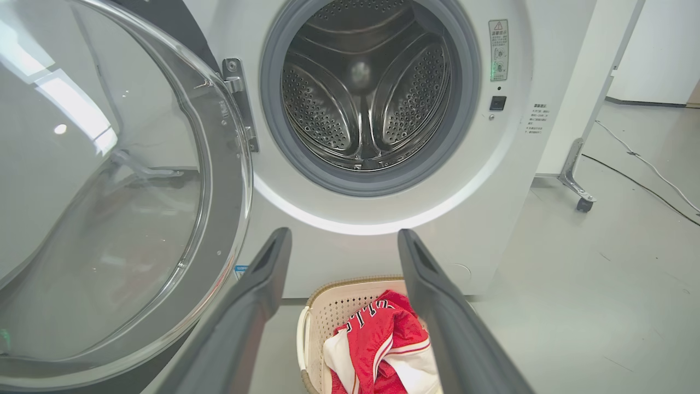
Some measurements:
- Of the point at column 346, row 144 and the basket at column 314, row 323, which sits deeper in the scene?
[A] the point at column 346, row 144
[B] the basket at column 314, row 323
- A
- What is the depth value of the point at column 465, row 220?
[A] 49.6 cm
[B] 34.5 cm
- A
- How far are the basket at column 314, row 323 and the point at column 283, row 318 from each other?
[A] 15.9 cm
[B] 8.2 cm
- A
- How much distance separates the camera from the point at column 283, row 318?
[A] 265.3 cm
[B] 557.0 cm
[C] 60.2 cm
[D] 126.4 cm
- C
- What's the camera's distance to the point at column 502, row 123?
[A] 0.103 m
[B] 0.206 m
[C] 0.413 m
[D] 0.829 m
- C
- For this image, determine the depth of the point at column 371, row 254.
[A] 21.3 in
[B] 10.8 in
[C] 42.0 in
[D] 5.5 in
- A
